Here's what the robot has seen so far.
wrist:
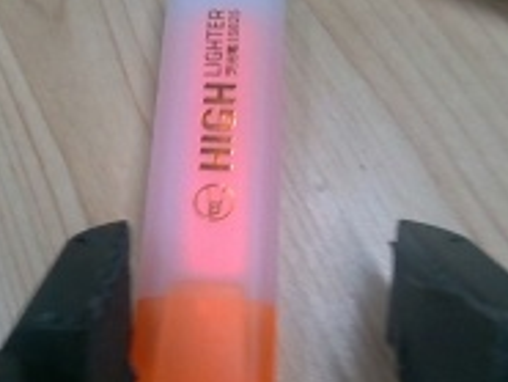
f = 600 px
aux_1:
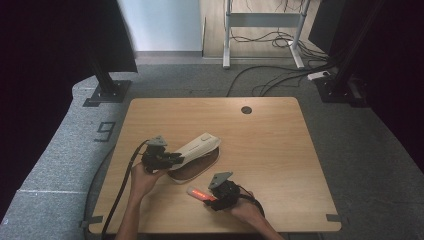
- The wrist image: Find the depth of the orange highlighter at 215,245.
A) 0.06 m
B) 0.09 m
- B
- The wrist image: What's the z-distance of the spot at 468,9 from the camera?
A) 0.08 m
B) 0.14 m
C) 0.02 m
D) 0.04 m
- B
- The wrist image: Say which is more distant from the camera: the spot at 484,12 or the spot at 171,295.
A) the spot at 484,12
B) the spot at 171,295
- A
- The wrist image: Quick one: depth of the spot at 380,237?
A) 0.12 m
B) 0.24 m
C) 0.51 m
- A
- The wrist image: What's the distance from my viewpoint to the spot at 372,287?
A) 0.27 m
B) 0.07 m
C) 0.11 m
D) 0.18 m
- C
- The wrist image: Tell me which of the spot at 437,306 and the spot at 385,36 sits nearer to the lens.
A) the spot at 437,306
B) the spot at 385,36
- A
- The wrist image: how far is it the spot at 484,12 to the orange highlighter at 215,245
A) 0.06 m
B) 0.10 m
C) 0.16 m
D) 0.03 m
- B
